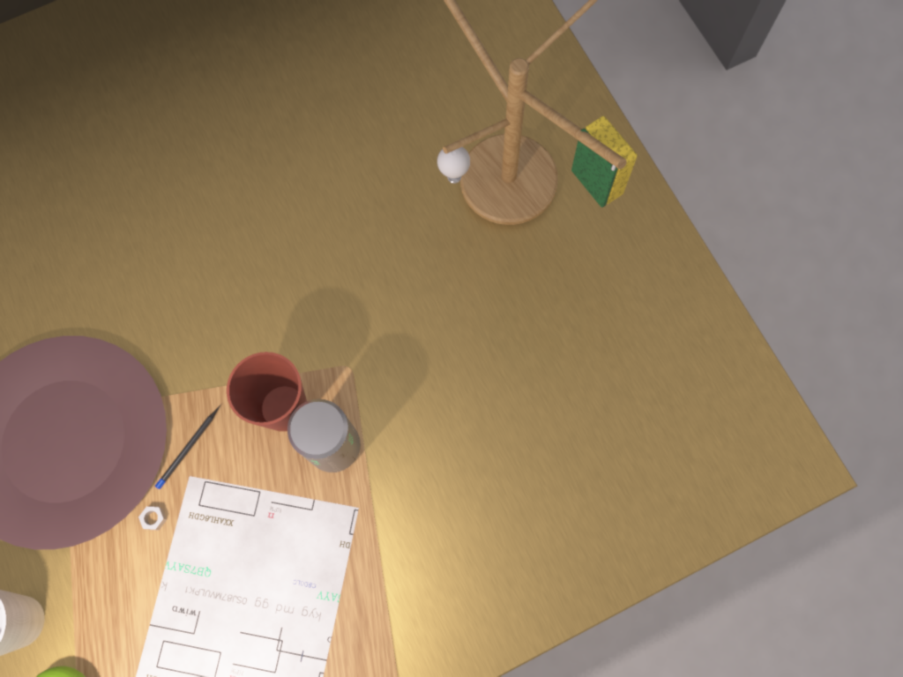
[request] For this image, determine the depth of the plate seen at (74, 440). (Unit: millimeters)
[reply] 1063 millimetres
[request] Based on this photo, what's the distance between the bulb seen at (454, 164) and the can seen at (324, 435)? (Unit: millimeters)
[reply] 334 millimetres
[request] I'd like to know the distance between the cup seen at (265, 390) and the plate seen at (74, 440). (Unit: millimeters)
[reply] 242 millimetres
[request] If I drew a straight line from the spot at pixel (114, 412) to the spot at pixel (292, 326), how long would it be? (Unit: millimeters)
[reply] 241 millimetres
[request] what's the real distance the spot at pixel (294, 628) to the spot at pixel (93, 412)
(Unit: millimeters)
[reply] 365 millimetres
[request] Could you estimate how far the spot at pixel (93, 412) is from the camera? (Unit: millimeters)
[reply] 1072 millimetres
[request] Does the bulb seen at (454, 164) sit beyond the 680 millimetres mark from the camera?
[reply] Yes
[request] How far off is the cup seen at (265, 390) from whoever took this picture? (Unit: millimeters)
[reply] 1064 millimetres
